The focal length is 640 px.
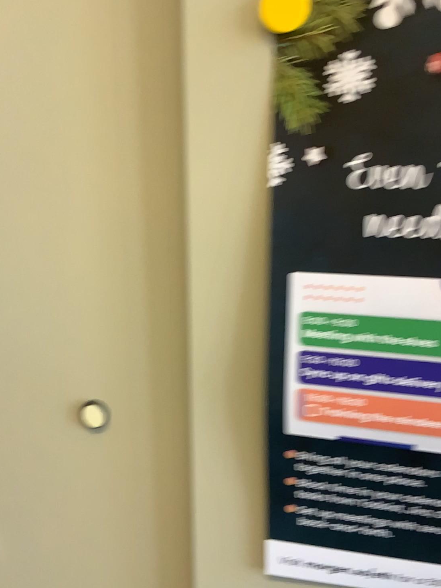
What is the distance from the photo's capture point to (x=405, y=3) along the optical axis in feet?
1.30

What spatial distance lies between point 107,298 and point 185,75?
0.19 metres

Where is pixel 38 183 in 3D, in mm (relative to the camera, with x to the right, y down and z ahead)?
(-149, -90, 527)

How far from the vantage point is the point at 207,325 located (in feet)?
1.63

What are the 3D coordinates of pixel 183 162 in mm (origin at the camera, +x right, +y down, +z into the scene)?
(-28, -97, 478)

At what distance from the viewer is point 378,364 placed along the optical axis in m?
0.44

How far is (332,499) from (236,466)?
0.25ft

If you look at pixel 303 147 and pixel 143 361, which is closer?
pixel 303 147

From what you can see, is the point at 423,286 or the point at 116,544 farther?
the point at 116,544

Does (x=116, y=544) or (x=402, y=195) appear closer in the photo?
(x=402, y=195)

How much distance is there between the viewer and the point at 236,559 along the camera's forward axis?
0.53m

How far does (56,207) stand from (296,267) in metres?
0.21

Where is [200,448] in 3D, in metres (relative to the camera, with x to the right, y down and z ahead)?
(-0.02, 0.12, 0.51)

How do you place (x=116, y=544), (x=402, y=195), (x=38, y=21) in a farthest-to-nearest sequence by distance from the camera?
(x=116, y=544) > (x=38, y=21) > (x=402, y=195)

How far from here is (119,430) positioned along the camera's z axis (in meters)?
0.56

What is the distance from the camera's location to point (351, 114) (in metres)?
0.42

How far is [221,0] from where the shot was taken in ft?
1.43

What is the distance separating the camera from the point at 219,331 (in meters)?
0.50

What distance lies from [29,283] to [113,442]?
16cm

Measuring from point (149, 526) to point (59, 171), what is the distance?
31cm

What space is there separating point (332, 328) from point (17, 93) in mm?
309

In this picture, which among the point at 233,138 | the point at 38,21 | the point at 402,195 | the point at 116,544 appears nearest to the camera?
the point at 402,195

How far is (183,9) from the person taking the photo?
0.45 metres
